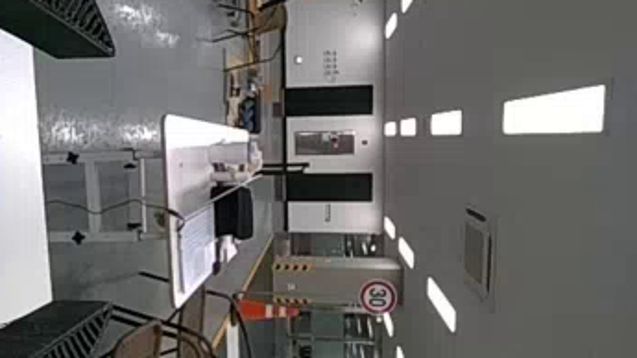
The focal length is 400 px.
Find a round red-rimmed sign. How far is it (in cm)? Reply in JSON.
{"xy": [379, 292], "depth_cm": 488.1}
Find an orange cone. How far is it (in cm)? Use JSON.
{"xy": [257, 310], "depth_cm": 488.2}
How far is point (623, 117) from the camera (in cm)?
211.6
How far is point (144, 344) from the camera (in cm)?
157.9
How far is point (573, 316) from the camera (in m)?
2.550
